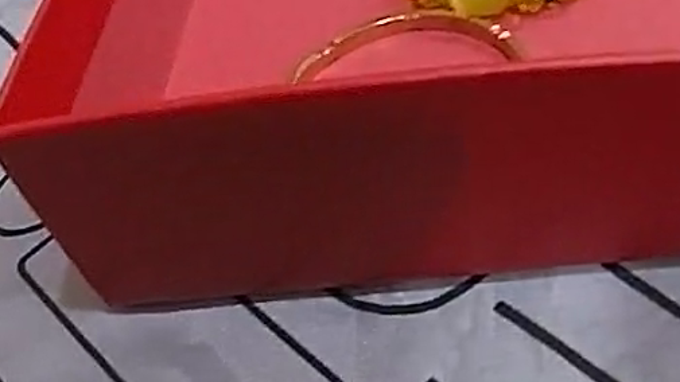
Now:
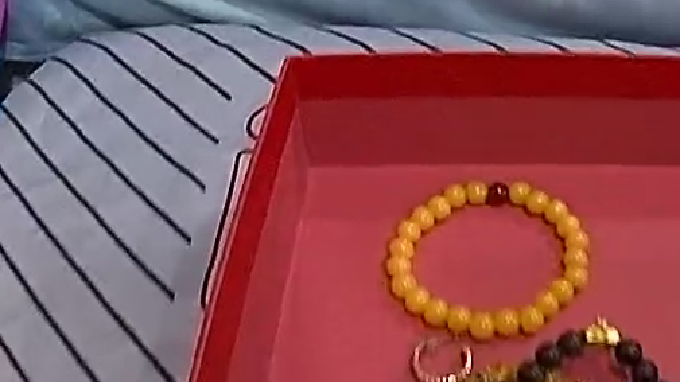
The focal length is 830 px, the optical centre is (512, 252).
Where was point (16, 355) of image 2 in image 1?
out of view
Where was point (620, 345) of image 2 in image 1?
out of view
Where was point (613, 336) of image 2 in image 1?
out of view
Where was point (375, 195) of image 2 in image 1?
out of view
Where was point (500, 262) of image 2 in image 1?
out of view
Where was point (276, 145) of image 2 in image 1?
out of view
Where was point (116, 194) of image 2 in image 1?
out of view
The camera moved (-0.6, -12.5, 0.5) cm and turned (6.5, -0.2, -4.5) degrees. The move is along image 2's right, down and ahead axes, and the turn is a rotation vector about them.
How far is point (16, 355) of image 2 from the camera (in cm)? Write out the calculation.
In image 1: out of view, so can't triangulate
Depth ≈ 23.8 cm
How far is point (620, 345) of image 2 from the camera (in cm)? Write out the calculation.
In image 1: out of view, so can't triangulate
Depth ≈ 23.6 cm
